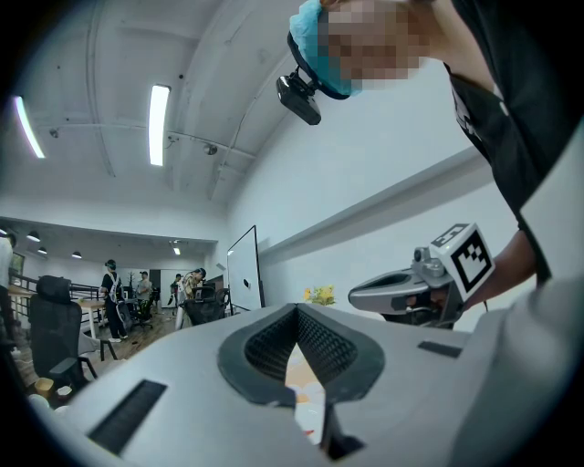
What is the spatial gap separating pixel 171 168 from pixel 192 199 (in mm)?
856

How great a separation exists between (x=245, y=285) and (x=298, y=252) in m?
0.686

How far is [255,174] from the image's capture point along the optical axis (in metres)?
1.947

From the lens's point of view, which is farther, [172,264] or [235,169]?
[172,264]

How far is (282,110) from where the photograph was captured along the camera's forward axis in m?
1.416

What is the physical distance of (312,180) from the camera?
3.455 ft

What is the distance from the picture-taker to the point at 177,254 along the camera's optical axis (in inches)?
160.96

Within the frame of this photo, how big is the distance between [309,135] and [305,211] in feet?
2.425

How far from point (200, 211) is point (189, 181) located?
682 mm

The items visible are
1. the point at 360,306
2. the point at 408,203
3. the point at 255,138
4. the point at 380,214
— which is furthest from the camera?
the point at 255,138

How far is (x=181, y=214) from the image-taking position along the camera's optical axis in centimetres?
242.7

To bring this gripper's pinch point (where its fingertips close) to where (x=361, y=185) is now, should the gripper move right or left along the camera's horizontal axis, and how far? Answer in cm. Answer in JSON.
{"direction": "right", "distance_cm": 39.7}

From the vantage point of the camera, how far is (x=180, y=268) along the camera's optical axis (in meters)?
4.110

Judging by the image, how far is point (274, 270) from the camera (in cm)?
163.6

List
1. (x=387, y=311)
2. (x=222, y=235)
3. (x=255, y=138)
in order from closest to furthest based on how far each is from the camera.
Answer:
(x=387, y=311) < (x=255, y=138) < (x=222, y=235)

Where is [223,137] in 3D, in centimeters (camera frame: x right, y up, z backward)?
(-110.7, 153.9, -176.0)

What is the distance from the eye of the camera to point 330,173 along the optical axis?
3.025ft

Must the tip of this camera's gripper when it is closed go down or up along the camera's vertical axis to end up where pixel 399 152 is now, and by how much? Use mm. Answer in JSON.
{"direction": "up", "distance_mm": 501}

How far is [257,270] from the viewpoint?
1280 millimetres

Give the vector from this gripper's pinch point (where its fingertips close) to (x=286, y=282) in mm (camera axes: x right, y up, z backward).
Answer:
(-79, -460, -1331)

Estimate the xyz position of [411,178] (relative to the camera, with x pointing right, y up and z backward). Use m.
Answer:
(0.611, 0.293, -0.553)

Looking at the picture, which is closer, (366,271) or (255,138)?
(366,271)

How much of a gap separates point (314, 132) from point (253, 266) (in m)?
1.416

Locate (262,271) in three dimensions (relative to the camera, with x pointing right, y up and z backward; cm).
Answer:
(-43.4, -50.8, -185.4)

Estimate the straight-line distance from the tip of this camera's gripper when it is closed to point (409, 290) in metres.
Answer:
0.137

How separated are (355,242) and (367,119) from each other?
0.858 metres

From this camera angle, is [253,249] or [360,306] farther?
[253,249]
